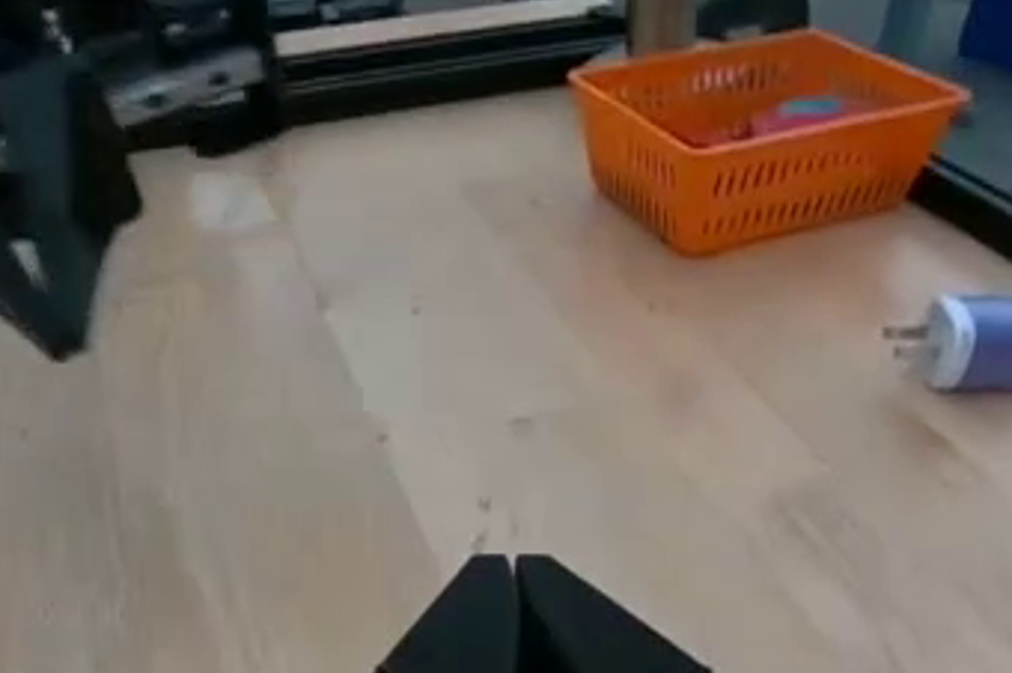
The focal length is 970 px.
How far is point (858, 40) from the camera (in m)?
2.938
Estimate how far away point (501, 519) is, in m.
0.318
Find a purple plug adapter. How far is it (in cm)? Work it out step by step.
Location: (977, 346)
Endpoints: (968, 293), (968, 391)
Apparent size = 391 - 293 = 98 px
Real size ~ 3.6 cm
Distance = focal length * real size / apparent size = 970 * 3.6 / 98 = 35.6 cm
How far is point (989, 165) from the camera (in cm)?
243.4
